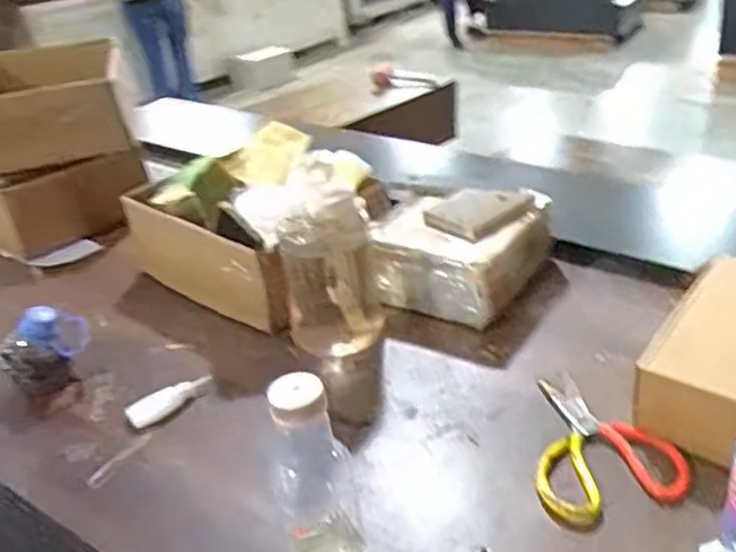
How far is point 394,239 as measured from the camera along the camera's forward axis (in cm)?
96.3

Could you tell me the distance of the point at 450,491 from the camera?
2.348 ft

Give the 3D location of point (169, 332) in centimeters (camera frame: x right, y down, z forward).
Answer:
(-25.5, 7.3, 100.4)

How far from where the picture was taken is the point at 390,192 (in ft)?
3.49

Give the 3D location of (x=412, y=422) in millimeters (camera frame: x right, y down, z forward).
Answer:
(50, 158, 793)

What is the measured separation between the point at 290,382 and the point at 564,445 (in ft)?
1.06

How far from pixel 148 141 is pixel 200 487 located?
37.89 inches

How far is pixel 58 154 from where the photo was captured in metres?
1.29

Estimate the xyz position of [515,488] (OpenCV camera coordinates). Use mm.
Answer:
(144, 206, 704)

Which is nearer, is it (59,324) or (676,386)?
(676,386)

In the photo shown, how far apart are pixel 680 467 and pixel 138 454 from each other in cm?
54.8

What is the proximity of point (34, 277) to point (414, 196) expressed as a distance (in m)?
0.59

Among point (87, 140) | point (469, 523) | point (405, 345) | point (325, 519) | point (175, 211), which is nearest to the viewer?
point (325, 519)

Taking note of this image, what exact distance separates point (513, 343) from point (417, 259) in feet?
0.54

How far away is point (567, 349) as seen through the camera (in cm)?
84.9

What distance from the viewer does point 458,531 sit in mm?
672

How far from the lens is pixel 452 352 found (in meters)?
0.90

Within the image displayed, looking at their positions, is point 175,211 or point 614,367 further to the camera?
point 175,211

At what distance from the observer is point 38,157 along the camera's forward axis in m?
1.31

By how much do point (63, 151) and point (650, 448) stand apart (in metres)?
1.05

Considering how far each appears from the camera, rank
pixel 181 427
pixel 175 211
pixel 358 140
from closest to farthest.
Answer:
pixel 181 427
pixel 175 211
pixel 358 140

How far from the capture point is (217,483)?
75.0 centimetres
